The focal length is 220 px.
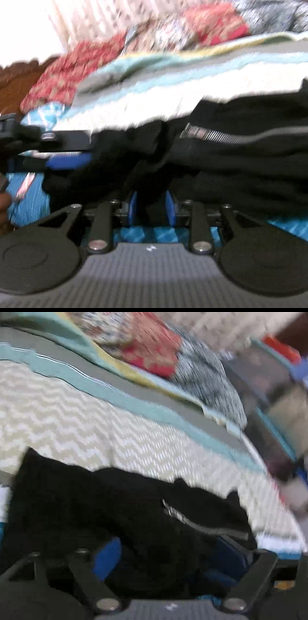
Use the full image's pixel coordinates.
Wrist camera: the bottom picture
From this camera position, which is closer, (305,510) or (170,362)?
(170,362)

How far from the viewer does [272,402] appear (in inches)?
41.68

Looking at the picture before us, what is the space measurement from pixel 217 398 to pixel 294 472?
526 millimetres

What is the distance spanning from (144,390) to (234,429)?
508mm

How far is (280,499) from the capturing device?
761 mm

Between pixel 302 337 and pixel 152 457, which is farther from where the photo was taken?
pixel 302 337

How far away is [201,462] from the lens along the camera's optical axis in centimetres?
51.7

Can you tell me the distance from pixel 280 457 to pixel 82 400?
94.8 cm

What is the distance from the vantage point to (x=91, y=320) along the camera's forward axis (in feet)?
1.730

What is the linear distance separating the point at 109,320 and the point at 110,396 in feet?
1.032

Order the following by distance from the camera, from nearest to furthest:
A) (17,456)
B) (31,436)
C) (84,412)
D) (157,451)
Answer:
(17,456), (31,436), (84,412), (157,451)

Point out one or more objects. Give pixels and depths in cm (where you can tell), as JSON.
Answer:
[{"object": "cream chevron-patterned blanket", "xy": [30, 412], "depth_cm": 28.9}, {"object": "metal zipper", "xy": [206, 528]}]

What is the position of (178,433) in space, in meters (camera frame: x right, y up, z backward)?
(0.060, 0.081, -0.533)

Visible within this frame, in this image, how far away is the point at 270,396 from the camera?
1122 millimetres

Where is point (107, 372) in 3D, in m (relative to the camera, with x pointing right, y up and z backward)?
(-0.136, 0.268, -0.565)

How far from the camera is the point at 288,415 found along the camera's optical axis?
0.942m

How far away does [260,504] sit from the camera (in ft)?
1.891

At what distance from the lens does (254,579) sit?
0.064 m
